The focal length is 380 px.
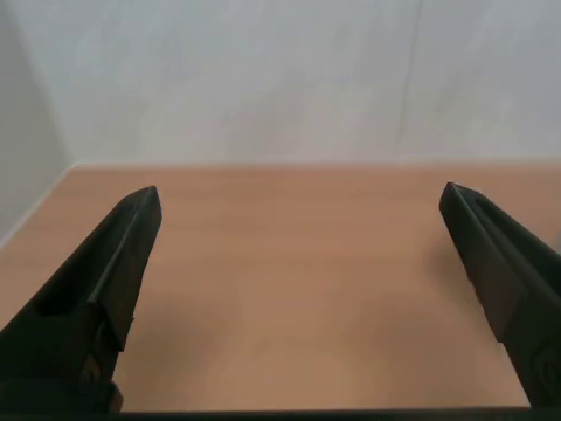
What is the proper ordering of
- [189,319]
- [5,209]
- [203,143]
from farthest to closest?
[203,143]
[5,209]
[189,319]

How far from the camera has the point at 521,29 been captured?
2.484 ft

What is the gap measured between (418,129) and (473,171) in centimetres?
16.4

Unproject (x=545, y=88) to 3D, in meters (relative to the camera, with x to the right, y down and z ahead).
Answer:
(0.580, -0.268, 0.832)

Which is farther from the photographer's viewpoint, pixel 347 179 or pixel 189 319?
pixel 347 179

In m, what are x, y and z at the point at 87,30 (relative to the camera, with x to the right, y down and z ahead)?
(-0.396, -0.367, 0.765)

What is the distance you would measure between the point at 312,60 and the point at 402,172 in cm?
33.1

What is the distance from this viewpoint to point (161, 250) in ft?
2.228

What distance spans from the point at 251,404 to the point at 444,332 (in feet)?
0.972

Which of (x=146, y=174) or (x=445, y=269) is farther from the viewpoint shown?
(x=146, y=174)

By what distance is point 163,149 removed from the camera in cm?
92.7

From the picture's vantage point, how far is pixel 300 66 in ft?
2.630

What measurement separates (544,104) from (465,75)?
208 millimetres

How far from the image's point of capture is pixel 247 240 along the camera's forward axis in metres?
0.703

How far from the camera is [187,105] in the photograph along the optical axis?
858 millimetres

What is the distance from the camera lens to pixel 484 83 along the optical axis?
2.703 ft

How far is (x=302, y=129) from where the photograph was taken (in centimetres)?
89.1

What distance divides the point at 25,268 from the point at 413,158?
85.7cm

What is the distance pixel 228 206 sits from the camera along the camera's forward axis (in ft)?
2.574

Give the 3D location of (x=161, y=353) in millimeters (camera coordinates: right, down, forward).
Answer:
(-165, 198, 518)

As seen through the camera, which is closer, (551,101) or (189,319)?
(189,319)

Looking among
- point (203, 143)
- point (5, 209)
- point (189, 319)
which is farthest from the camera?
point (203, 143)

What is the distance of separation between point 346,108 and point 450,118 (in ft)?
0.798
